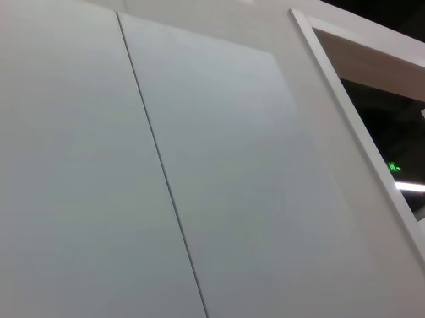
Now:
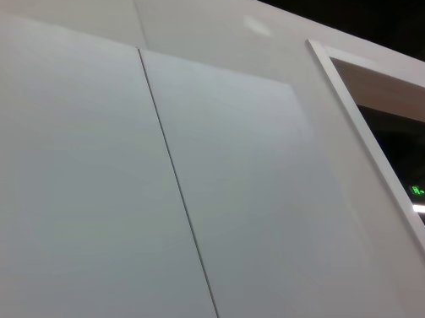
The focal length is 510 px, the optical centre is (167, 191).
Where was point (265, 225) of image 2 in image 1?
[247, 198]
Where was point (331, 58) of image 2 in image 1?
[314, 29]
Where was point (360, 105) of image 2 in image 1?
[342, 79]
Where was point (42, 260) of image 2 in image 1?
[16, 233]
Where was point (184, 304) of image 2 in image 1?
[164, 278]
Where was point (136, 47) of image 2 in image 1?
[114, 11]
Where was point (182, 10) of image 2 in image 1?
out of view
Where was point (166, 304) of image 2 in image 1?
[146, 278]
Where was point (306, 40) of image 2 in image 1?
[288, 10]
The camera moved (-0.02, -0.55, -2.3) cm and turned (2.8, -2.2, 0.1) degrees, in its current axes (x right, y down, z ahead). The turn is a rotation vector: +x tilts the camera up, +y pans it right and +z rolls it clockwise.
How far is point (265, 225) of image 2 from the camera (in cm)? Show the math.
In image 1: (247, 198)
Lens distortion: small
Without the rotation = (247, 198) rotated by (-2.8, 2.2, -0.1) degrees = (267, 223)
Shift in x = 267 - 265 = 2 px, too small to triangulate
Estimated depth ~ 86.9 cm
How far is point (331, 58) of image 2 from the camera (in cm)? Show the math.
In image 1: (314, 29)
Lens distortion: small
Without the rotation = (314, 29) rotated by (-2.8, 2.2, -0.1) degrees = (333, 54)
Shift in y = 54 - 58 = -4 px, too small to triangulate
Estimated depth ~ 150.1 cm
